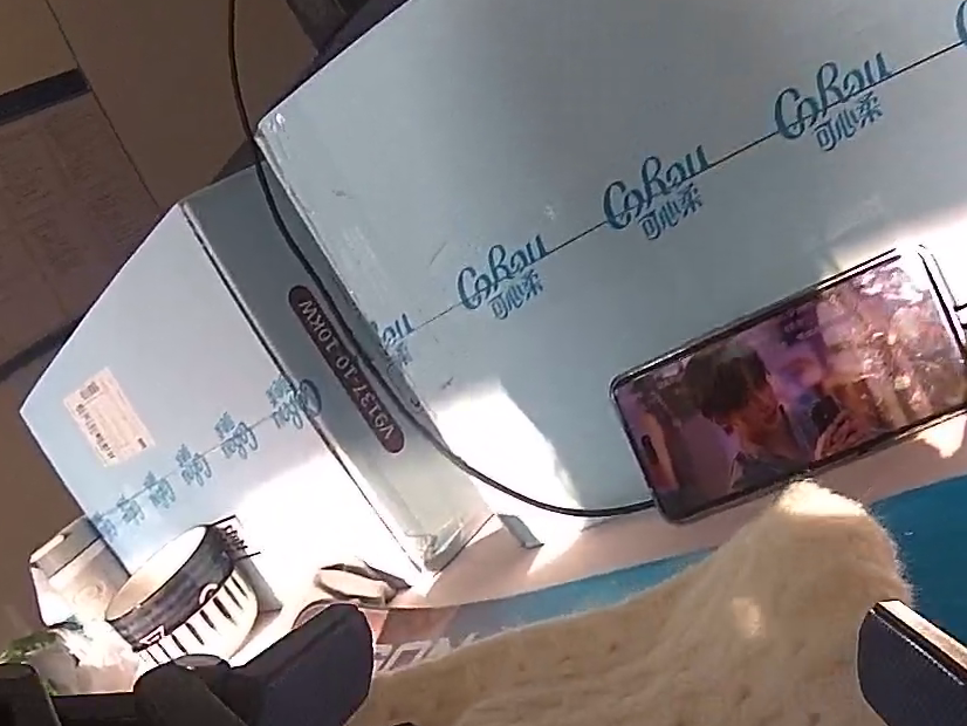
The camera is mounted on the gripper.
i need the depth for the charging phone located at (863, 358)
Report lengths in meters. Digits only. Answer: 0.363
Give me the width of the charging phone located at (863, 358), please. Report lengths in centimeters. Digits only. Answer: 7.4
